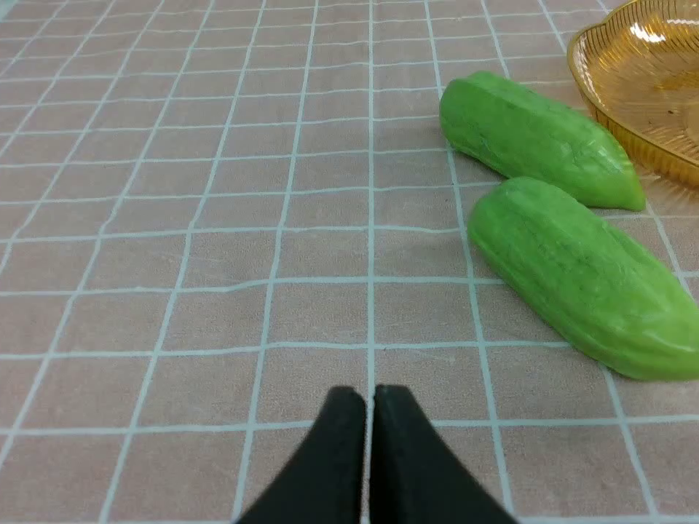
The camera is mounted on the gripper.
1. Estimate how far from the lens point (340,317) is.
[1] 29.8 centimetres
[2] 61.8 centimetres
[1] 29.8 centimetres
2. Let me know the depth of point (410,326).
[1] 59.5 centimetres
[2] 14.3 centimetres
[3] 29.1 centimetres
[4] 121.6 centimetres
[3] 29.1 centimetres
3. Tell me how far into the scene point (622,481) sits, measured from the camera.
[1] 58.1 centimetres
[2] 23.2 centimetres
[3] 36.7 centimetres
[2] 23.2 centimetres
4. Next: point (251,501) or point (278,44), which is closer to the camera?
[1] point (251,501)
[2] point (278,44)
[1] point (251,501)
